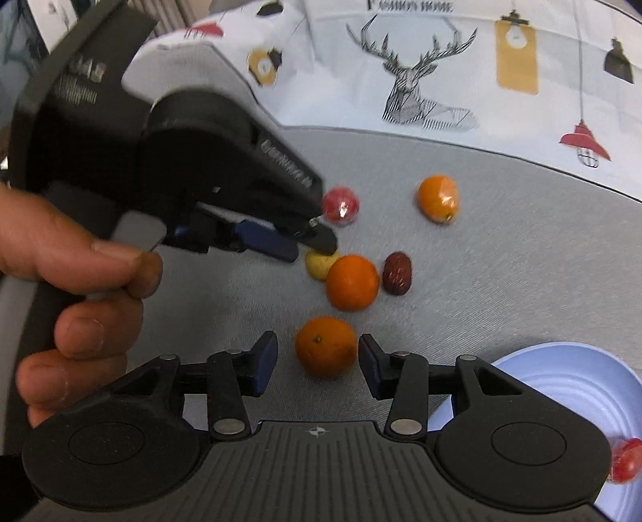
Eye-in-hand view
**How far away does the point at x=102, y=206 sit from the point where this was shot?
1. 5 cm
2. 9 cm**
2.

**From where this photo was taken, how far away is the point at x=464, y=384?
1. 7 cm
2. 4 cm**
1.

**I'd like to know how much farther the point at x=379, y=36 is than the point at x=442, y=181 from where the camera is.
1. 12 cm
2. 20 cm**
1.

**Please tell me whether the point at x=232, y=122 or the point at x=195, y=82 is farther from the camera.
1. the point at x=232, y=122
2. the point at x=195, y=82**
2.

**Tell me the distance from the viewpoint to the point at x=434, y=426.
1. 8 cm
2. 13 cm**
2.

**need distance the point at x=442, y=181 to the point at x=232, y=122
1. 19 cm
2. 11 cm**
1.

